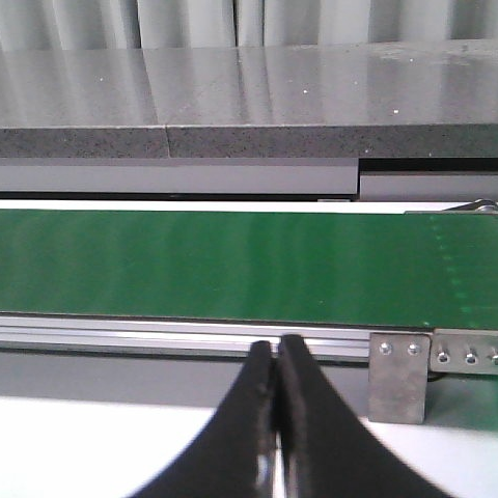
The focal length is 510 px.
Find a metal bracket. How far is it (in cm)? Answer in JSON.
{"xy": [398, 357], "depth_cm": 28.5}
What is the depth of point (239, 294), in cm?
32.2
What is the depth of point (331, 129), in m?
0.53
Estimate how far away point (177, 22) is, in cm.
98.5
